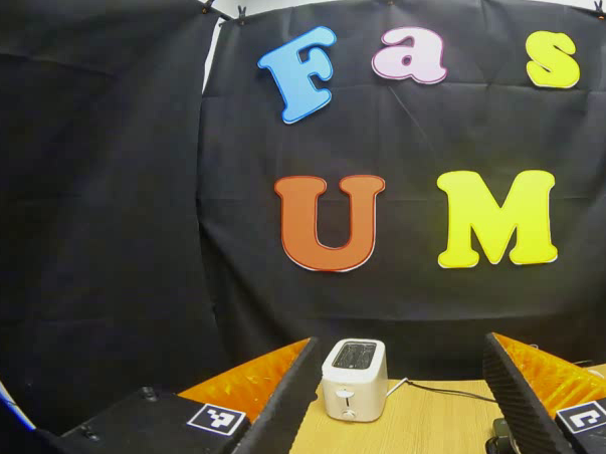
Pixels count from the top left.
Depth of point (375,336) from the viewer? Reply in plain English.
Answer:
Approximately 0.864 m.
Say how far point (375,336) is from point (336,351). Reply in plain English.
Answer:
Roughly 0.221 m in a straight line.
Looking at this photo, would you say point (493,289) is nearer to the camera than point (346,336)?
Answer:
yep
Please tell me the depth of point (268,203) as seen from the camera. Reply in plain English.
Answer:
It's roughly 0.938 m from the lens.
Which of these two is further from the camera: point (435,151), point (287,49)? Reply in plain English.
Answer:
It would be point (287,49).
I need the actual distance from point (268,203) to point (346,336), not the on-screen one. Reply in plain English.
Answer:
Around 0.493 m.
